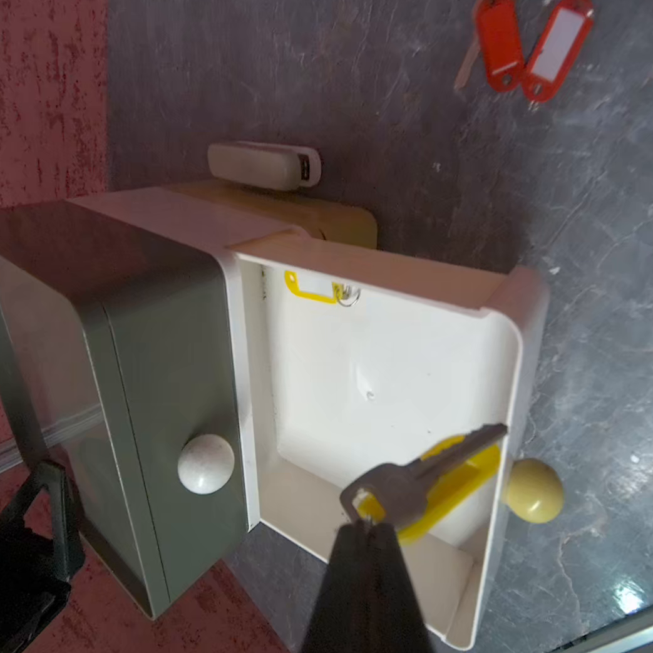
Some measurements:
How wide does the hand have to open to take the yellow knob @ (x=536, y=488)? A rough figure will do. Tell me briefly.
Roughly 3 centimetres.

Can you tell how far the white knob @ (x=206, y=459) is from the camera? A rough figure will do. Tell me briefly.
It's roughly 22 centimetres from the lens.

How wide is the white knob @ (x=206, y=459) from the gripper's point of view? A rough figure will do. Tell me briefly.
Somewhere near 3 centimetres.

